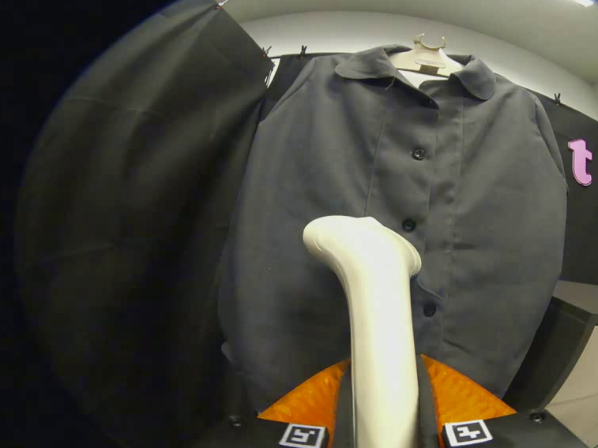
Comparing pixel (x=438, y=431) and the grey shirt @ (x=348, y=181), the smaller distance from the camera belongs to pixel (x=438, y=431).
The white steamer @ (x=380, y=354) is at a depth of ten centimetres.
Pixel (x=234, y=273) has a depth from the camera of twenty-nine centimetres.
